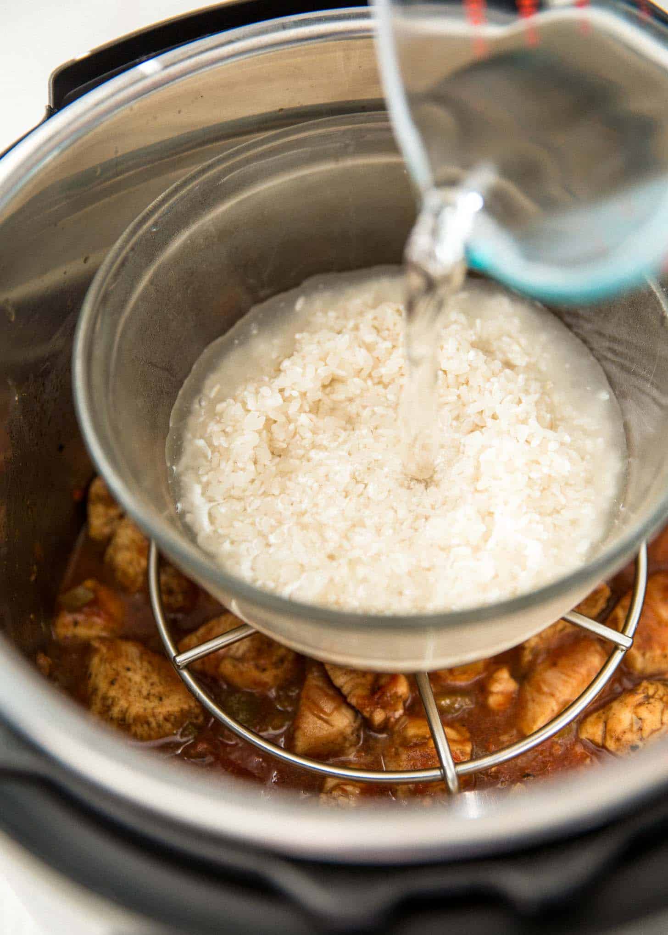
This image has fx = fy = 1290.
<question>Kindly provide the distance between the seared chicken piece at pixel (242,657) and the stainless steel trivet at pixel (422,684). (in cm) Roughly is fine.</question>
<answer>6</answer>
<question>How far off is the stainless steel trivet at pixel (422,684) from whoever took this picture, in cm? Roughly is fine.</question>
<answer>40</answer>
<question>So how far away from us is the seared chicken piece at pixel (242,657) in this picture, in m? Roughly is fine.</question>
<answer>0.42</answer>
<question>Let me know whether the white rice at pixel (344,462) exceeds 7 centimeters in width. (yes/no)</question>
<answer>Yes.</answer>
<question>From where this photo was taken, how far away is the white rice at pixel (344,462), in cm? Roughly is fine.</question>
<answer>40</answer>
